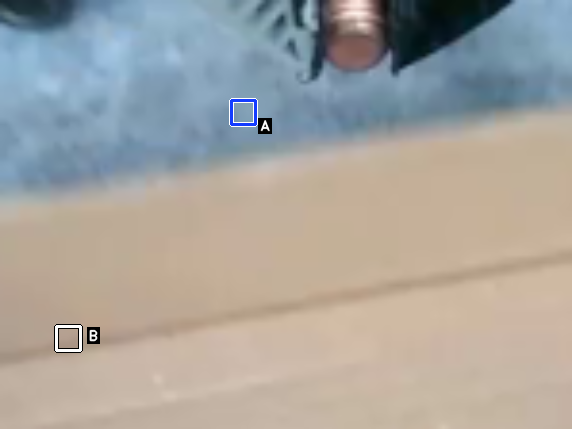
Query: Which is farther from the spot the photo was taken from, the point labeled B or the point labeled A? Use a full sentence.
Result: For the point labeled B versus the point labeled A, the deeper object is the point labeled A.
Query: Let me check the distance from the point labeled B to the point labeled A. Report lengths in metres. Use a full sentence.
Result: The point labeled B and the point labeled A are 0.048 metres apart.
